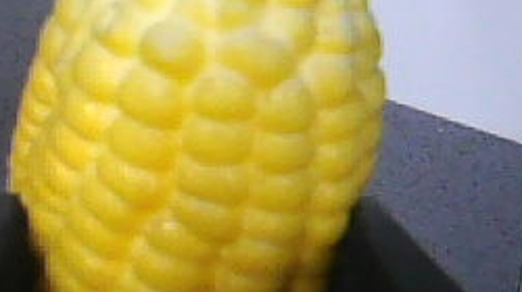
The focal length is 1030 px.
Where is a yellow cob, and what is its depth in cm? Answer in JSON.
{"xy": [197, 138], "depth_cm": 9.6}
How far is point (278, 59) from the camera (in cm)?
9.6
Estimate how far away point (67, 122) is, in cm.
10.3
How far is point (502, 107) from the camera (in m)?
0.652
